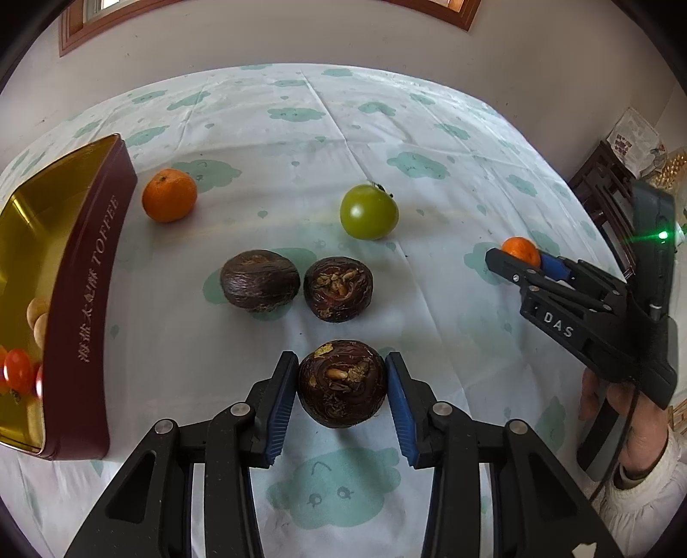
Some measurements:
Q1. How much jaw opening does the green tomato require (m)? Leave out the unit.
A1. 0.037

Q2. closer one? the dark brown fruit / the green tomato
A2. dark brown fruit

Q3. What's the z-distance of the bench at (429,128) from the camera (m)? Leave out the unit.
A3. 0.301

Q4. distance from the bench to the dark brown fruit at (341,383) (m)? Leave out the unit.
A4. 0.351

